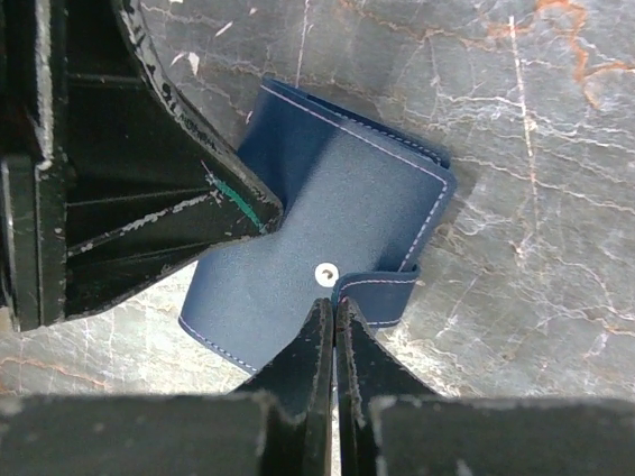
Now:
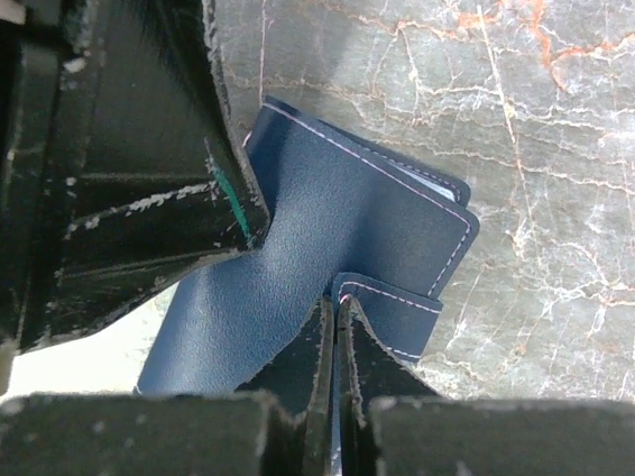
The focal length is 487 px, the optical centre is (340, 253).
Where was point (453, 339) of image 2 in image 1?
[443, 330]
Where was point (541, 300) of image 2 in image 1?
[537, 313]
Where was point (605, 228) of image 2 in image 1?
[621, 255]
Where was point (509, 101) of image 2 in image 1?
[532, 114]
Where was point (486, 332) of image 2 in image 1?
[476, 331]
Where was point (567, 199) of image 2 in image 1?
[581, 219]
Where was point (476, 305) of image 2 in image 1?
[469, 305]
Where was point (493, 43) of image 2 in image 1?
[522, 54]
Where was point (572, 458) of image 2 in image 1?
on the gripper
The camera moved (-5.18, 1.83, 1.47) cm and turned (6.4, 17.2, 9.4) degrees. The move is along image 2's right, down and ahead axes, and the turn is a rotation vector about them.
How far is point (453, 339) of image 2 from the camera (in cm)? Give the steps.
Match in image 1: (443, 330)
Lens distortion: small
With the camera's turn undone = (443, 330) rotated by (-6.4, -17.2, -9.4) degrees = (312, 379)
Disparity in x = 312 − 453 = -141 px
Pixels from centre = 312 − 340 = -28 px
Depth = (focal length × move right − pixels from centre × move ahead) ÷ disparity = (487 × (-5.18) − (-28) × 1.47) ÷ (-141) = (-2522.66 − (-41.16)) ÷ (-141) = -2481.5 ÷ (-141) = 17.6 cm
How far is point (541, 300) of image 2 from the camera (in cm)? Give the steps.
Match in image 1: (537, 313)
Lens distortion: small
With the camera's turn undone = (537, 313) rotated by (-6.4, -17.2, -9.4) degrees = (394, 343)
Disparity in x = 394 − 541 = -147 px
Pixels from centre = 394 − 340 = 54 px
Depth = (focal length × move right − pixels from centre × move ahead) ÷ disparity = (487 × (-5.18) − 54 × 1.47) ÷ (-147) = (-2522.66 − 79.38) ÷ (-147) = -2602.04 ÷ (-147) = 17.7 cm
